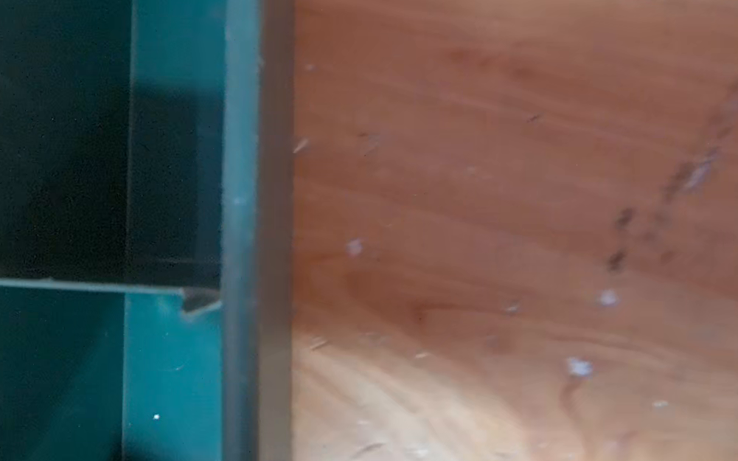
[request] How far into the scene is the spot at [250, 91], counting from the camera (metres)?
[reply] 0.068 metres
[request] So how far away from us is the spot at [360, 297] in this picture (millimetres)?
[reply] 152 millimetres
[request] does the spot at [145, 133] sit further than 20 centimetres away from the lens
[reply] No
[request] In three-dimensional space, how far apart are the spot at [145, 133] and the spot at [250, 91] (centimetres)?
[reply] 9.9 centimetres
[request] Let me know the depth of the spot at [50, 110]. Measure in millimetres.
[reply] 110 millimetres
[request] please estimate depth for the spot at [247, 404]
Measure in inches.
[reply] 2.7 inches
